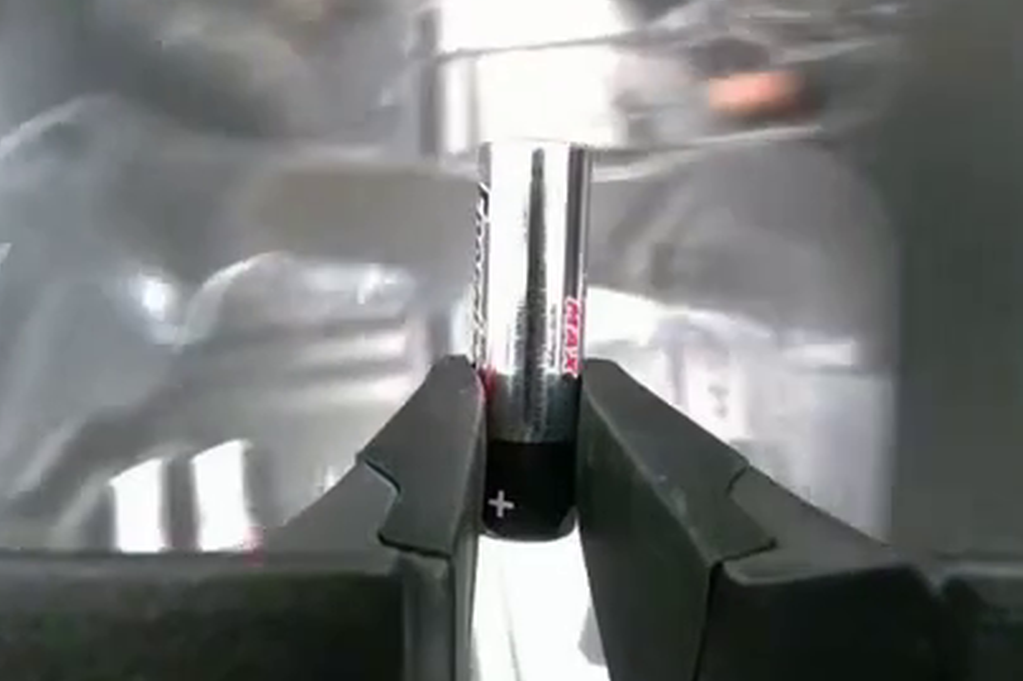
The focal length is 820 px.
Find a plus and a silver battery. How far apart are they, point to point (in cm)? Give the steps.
Plus: at (527, 469), depth ~ 9.9 cm
Silver battery: at (527, 279), depth ~ 10.3 cm
Difference across the image ~ 2.3 cm
Depth difference = 10.3 - 9.9 = 0.4 cm
Distance = sqrt(difference across the image**2 + depth difference**2) = sqrt(2.3**2 + 0.4**2) = 2.3 cm
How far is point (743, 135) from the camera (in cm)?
30.8
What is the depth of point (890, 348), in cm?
26.6
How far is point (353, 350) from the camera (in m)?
0.327
